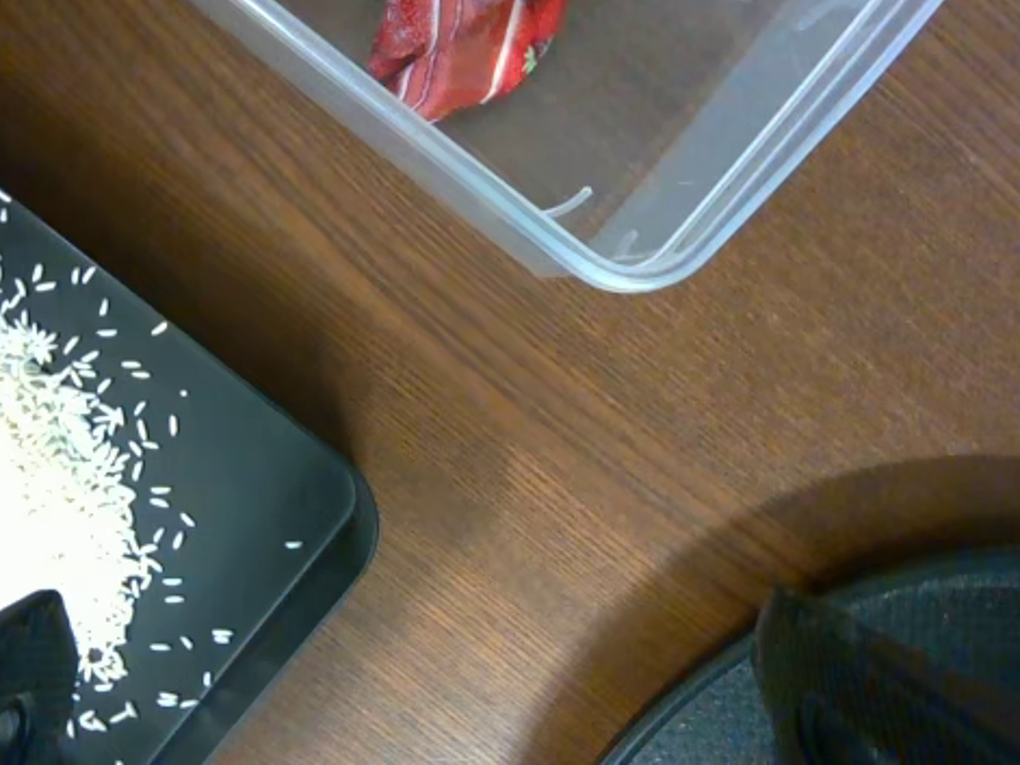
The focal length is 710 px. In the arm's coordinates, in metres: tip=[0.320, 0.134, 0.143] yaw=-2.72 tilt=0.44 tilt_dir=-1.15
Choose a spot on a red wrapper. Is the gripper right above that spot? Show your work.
Red wrapper: pixel (464, 37)
Where the gripper would land: (416, 465)
Error right in the picture ≈ 0.013 m
Error up in the picture ≈ 0.137 m
Picture right, in the arm's axes = (cos(yaw), sin(yaw)) = (cos(-2.72), sin(-2.72)) = (-0.912, -0.409)
Picture up, in the arm's axes = (-sin(yaw), cos(yaw)) = (0.409, -0.912)
Move = error right × picture right + error up × picture up = 0.013 × (-0.912, -0.409) + 0.137 × (0.409, -0.912) = (0.044, -0.130) m
Target = tip + move = (0.320, 0.134) + (0.044, -0.130) = (0.364, 0.004) m
Distance to move = √(0.044² + (-0.130)²) = 0.137 m
Lined up (within 0.02 m)? 0.137 ≥ 0.02, so no
